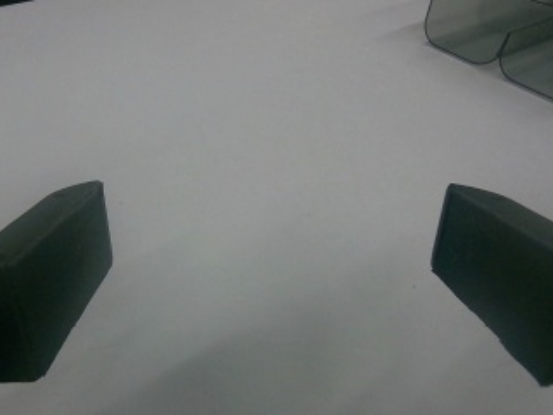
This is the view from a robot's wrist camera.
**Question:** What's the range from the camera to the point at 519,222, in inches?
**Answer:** The depth is 3.1 in.

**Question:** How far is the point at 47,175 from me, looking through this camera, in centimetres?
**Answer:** Looks like 17.0 cm.

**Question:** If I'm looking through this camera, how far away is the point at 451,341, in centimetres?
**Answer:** I'd estimate 12.5 cm.

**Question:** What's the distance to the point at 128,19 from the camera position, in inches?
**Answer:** About 12.2 in.

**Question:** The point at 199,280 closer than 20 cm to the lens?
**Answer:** Yes.

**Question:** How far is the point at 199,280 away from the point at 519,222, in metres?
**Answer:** It comes to 0.098 m.

